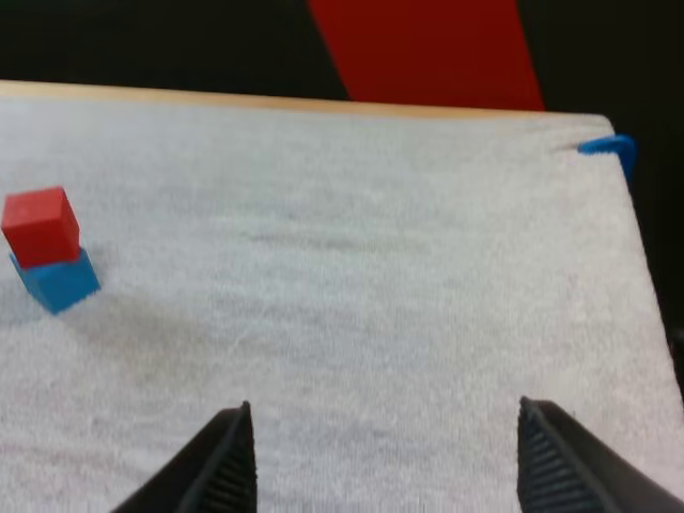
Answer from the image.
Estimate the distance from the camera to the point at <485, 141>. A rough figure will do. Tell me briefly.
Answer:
The camera depth at the point at <485, 141> is 65 centimetres.
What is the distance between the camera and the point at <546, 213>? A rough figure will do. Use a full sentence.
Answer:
The distance between the lens and the point at <546, 213> is 56 centimetres.
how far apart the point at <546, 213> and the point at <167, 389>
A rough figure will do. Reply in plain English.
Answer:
Straight-line distance, the point at <546, 213> to the point at <167, 389>: 34 centimetres.
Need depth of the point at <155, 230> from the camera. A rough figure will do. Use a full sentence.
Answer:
The point at <155, 230> lies at roughly 55 centimetres from the camera.
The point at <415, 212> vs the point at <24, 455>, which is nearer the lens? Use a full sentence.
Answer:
Depth-wise, of the point at <415, 212> and the point at <24, 455>, the nearer is the point at <24, 455>.
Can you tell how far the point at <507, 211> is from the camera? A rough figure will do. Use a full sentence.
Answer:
Seen from the camera, the point at <507, 211> lies at a depth of 56 centimetres.
